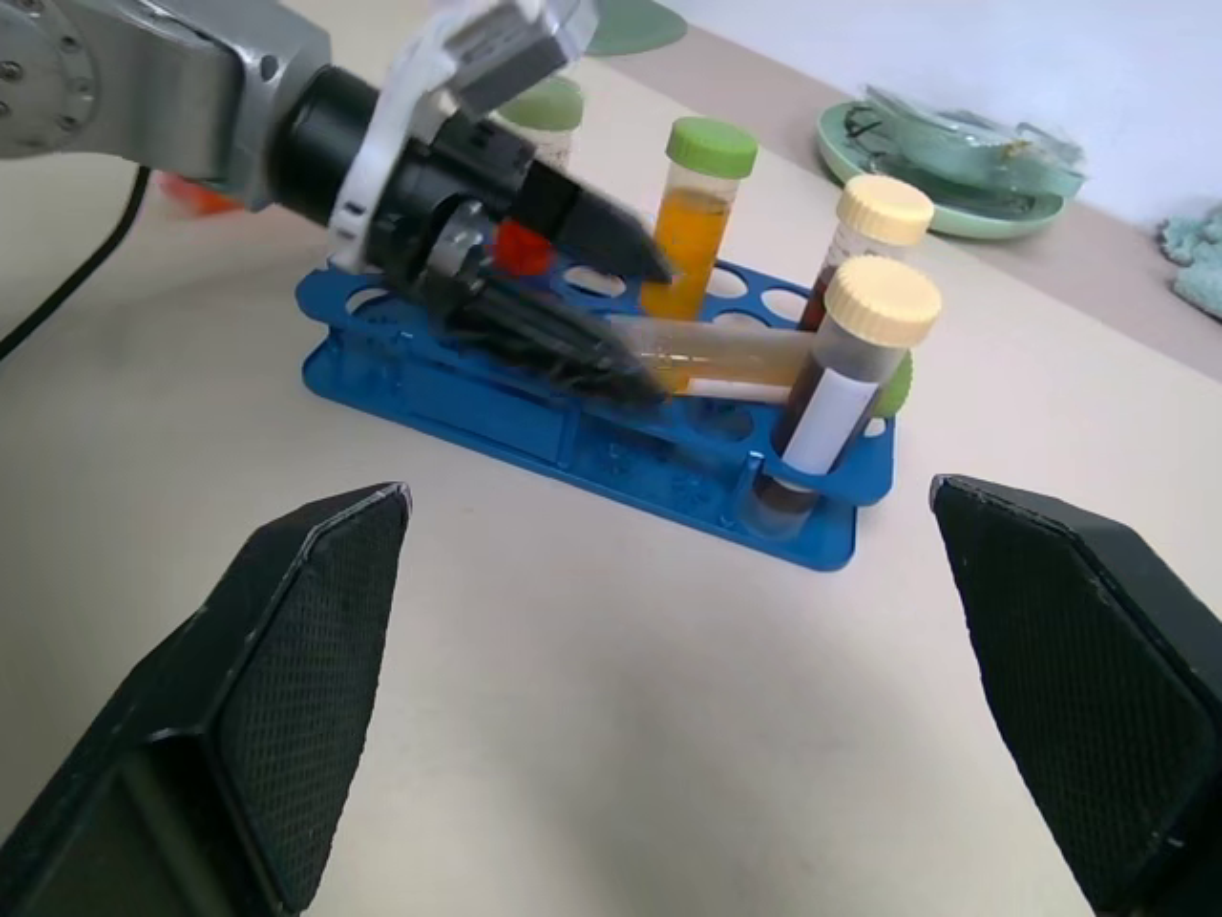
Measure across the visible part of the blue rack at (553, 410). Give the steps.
Physical span ≈ 23.5 cm
Edge pixels: (321, 345), (876, 502)
Apparent span = √((876 − 321)² + (502 − 345)²) = 577 px
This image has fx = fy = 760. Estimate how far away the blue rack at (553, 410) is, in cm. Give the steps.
Distance = focal length × physical span ÷ apparent span = 760 × 23.5 ÷ 577 = 31.0 cm
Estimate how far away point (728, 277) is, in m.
0.386
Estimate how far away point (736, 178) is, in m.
0.278
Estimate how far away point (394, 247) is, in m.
0.224
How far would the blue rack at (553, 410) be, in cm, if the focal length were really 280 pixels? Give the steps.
Distance = focal length × physical span ÷ apparent span = 280 × 23.5 ÷ 577 = 11.4 cm
